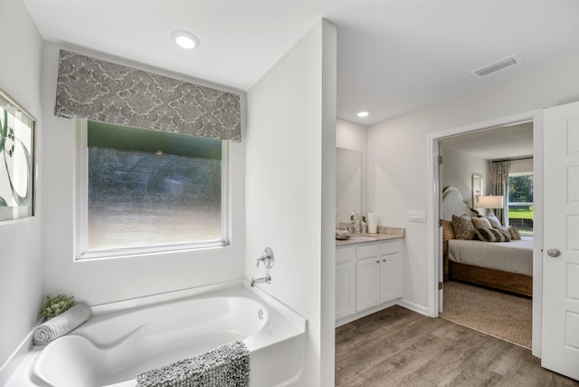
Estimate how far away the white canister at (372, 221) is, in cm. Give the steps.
Endpoints: (372, 212), (372, 234)
Actual size ~ 29.0 cm
Size in pixels = 234 - 212 = 22 px
Focal length ~ 250 px
Distance from the camera = focal length * actual size / size in pixels = 250 * 29.0 / 22 = 329.5 cm
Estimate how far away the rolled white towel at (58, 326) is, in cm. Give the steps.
Endpoints: (32, 341), (90, 307)
Actual size ~ 40.9 cm
Size in pixels = sqrt((90 - 32)**2 + (341 - 307)**2) = 67 px
Distance from the camera = focal length * actual size / size in pixels = 250 * 40.9 / 67 = 152.6 cm
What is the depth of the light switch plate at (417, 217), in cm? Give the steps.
Endpoints: (407, 215), (426, 216)
Actual size ~ 22.2 cm
Size in pixels = sqrt((426 - 407)**2 + (216 - 215)**2) = 19 px
Distance from the camera = focal length * actual size / size in pixels = 250 * 22.2 / 19 = 292.1 cm
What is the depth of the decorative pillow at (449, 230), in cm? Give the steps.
Endpoints: (446, 219), (448, 240)
Actual size ~ 36.4 cm
Size in pixels = sqrt((448 - 446)**2 + (240 - 219)**2) = 21 px
Distance from the camera = focal length * actual size / size in pixels = 250 * 36.4 / 21 = 433.3 cm
